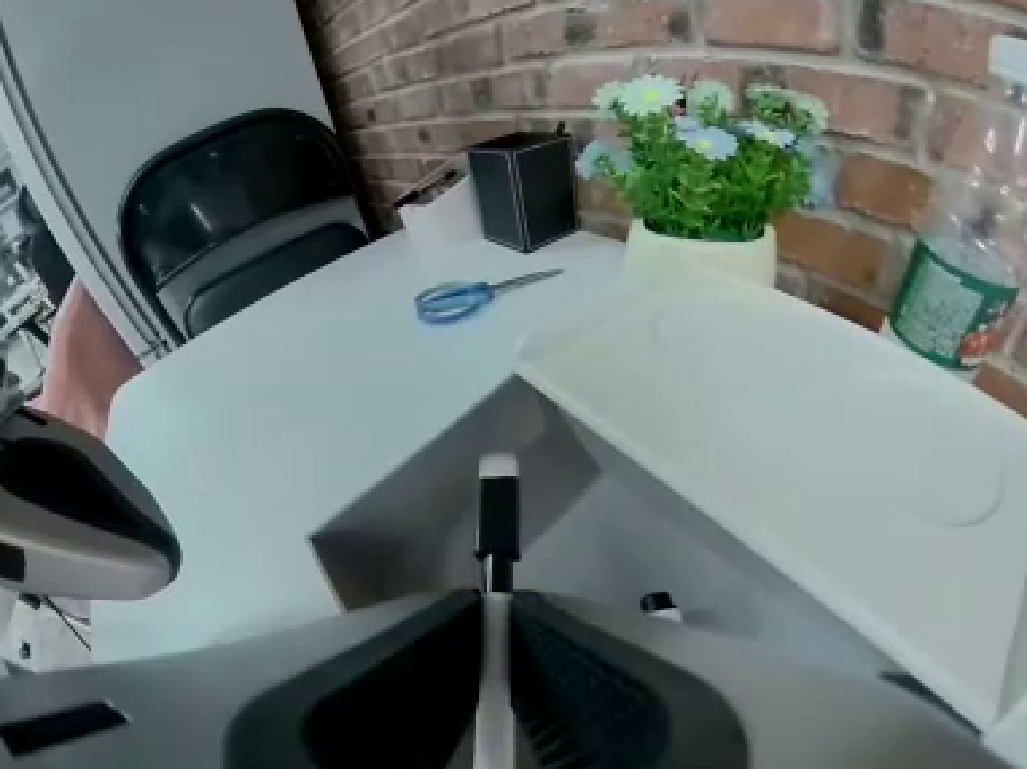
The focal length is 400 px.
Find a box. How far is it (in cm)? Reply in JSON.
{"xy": [528, 184], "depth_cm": 40.5}
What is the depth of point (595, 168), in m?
0.298
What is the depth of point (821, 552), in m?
0.108
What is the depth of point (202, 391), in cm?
37.6
